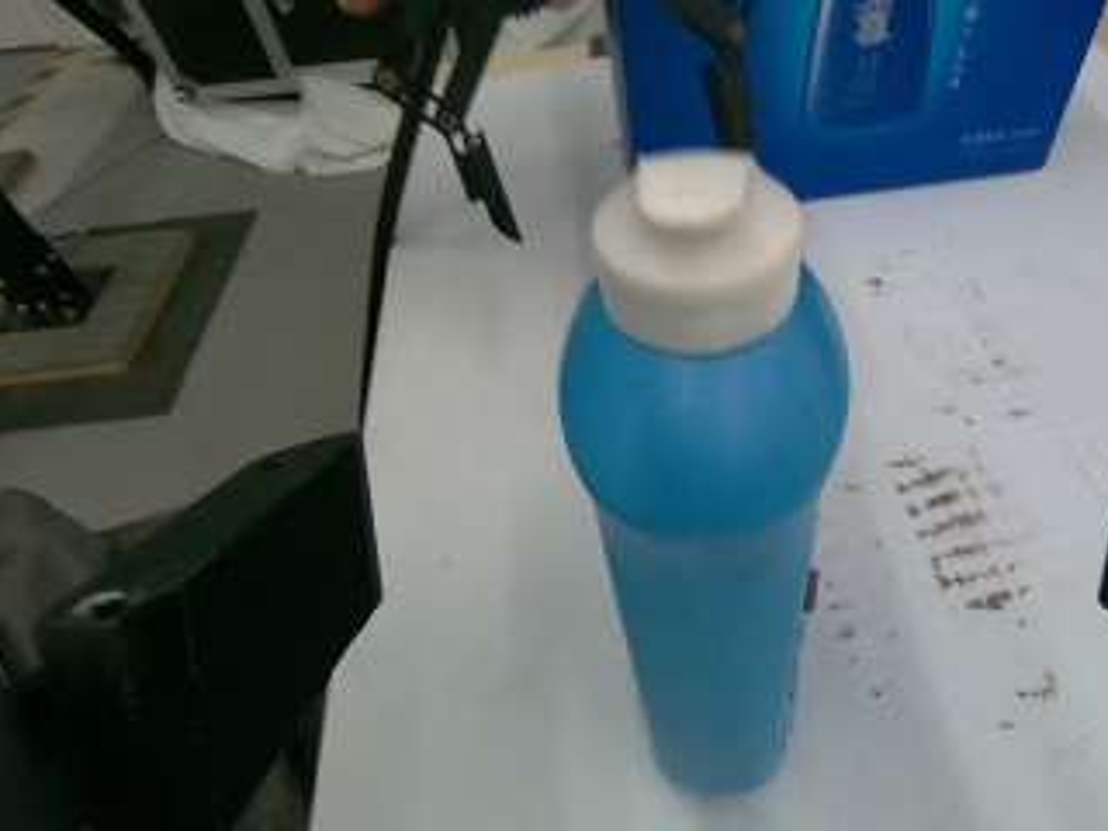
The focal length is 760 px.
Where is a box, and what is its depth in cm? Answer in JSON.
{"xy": [870, 88], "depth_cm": 39.2}
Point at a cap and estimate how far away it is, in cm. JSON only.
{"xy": [697, 244], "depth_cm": 10.1}
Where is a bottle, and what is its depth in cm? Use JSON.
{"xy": [708, 503], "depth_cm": 11.7}
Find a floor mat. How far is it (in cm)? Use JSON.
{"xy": [174, 344], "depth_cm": 140.3}
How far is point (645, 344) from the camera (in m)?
0.11
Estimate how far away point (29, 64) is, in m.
2.32
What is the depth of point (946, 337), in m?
0.36
